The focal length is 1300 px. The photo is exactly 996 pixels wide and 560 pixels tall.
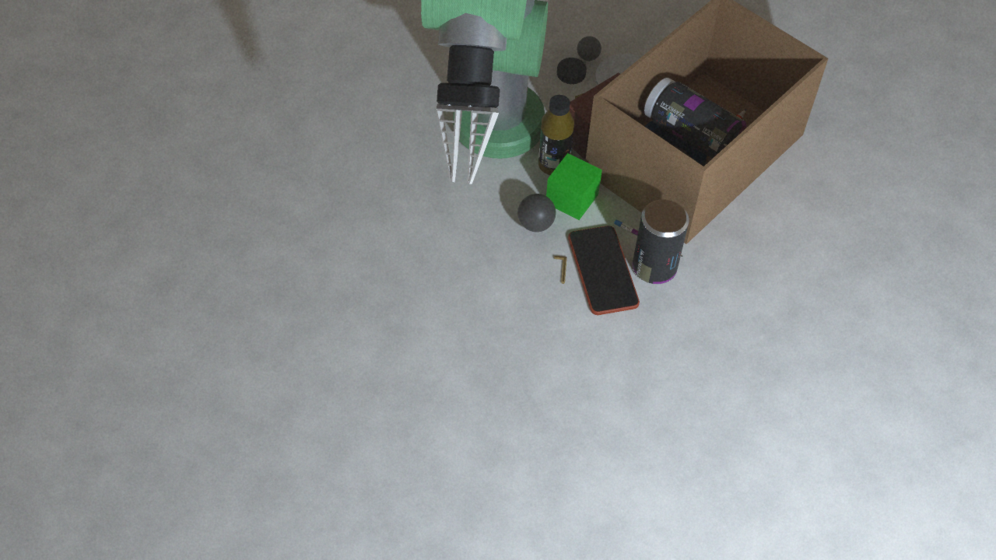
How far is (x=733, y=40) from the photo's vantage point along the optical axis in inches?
80.09

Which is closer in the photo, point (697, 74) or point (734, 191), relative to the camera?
point (734, 191)

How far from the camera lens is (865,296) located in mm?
1886

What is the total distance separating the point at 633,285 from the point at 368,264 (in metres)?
0.385

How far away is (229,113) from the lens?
2054 millimetres

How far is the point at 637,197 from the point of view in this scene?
194.5 centimetres

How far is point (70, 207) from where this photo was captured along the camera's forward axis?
1.939 metres

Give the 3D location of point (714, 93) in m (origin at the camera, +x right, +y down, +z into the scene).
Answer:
(0.350, -0.301, 2.103)

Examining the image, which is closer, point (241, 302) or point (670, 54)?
point (241, 302)

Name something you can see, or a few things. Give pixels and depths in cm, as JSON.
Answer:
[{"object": "cube", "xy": [573, 186], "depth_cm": 191.3}, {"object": "jar", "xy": [692, 117], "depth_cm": 191.8}]

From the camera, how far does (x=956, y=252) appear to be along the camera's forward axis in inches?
76.23

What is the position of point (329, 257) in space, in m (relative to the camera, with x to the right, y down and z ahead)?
(-0.246, -0.032, 1.899)

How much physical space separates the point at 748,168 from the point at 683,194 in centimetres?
14.3

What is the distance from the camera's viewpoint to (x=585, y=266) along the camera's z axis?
1.893 metres

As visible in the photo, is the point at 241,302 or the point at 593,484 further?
the point at 241,302

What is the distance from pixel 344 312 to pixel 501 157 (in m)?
0.363

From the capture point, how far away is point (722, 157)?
1.817 metres

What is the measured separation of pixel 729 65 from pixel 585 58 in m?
0.232
